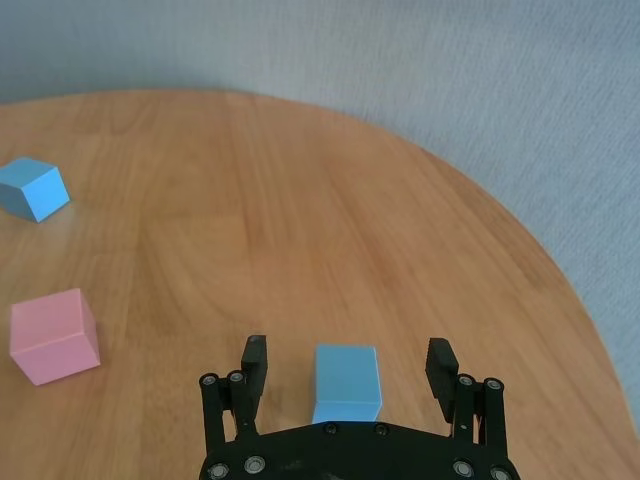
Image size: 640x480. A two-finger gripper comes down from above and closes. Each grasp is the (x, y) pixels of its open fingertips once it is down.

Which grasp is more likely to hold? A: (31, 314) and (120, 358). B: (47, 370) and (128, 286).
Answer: A

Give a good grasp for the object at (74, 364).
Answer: [[3, 363], [118, 328]]

